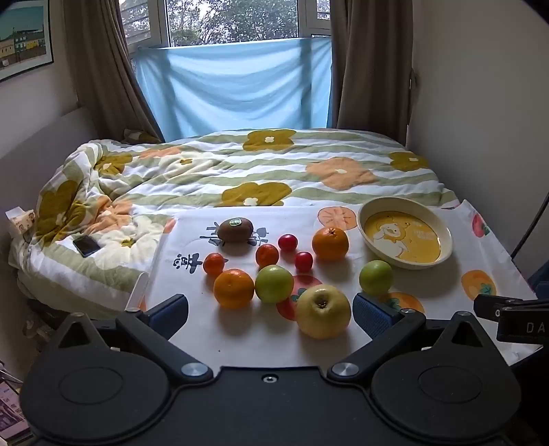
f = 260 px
### What's the end-to-end length of the kiwi in cm? Digits only.
6.5

### How wide does the hand have to open to take the kiwi in cm? Digits only.
4.4

### How far into the scene is the phone at (84, 243), counting from the camera in cm? Digits only.
77.4

